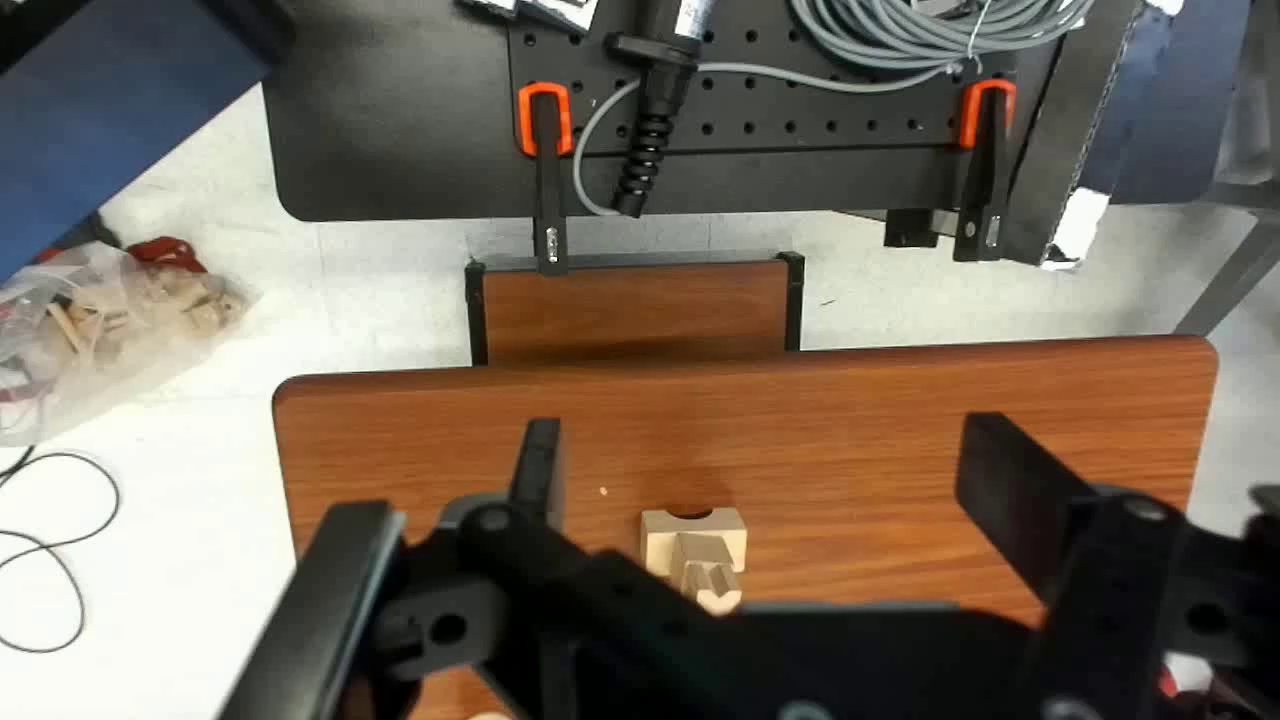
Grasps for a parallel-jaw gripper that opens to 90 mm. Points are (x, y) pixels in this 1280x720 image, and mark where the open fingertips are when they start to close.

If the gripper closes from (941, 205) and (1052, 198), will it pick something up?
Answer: No

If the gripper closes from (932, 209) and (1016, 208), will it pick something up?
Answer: Yes

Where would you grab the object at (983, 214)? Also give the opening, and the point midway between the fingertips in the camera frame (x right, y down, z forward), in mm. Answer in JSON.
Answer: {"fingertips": [[946, 171], [1013, 171]], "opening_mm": 44, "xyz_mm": [215, -121, 465]}

